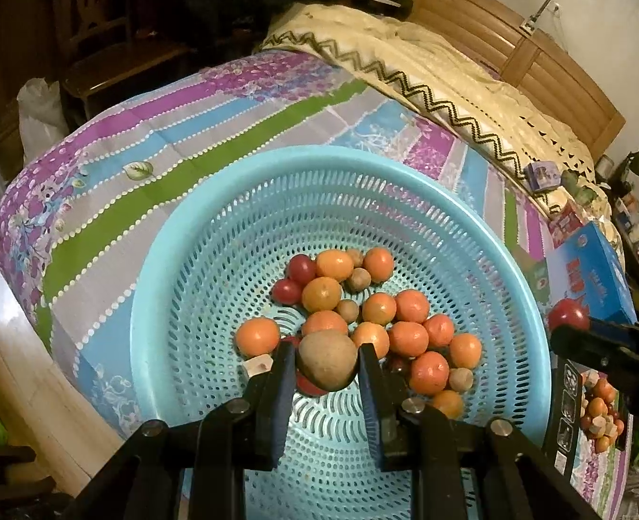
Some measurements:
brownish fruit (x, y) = (326, 359)
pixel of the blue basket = (496, 265)
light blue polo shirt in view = No
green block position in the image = No green block in this image
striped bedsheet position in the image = (151, 189)
